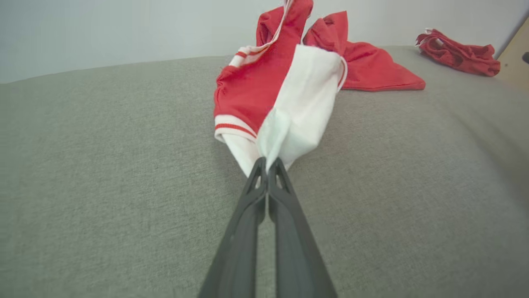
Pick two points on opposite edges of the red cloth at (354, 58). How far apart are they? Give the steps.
Physical size: about 15.4 cm
Endpoints: (314, 23), (389, 89)
Size in pixels = sqrt((389 - 314)^2 + (89 - 23)^2) = 100 px
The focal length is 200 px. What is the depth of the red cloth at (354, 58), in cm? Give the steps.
Depth = focal length * physical size / size in pixels = 200 * 15.4 / 100 = 30.8 cm
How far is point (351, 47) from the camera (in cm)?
32.4
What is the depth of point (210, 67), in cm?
32.4
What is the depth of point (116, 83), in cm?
27.8
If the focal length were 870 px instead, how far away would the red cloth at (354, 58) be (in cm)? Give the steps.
Depth = focal length * physical size / size in pixels = 870 * 15.4 / 100 = 134.0 cm
